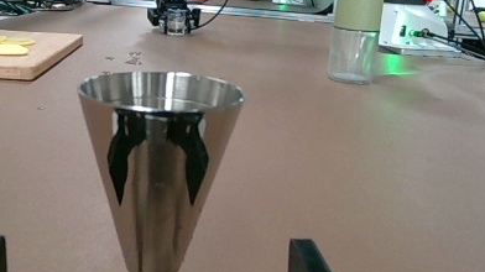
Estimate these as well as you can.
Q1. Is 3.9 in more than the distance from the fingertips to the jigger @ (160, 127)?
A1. yes

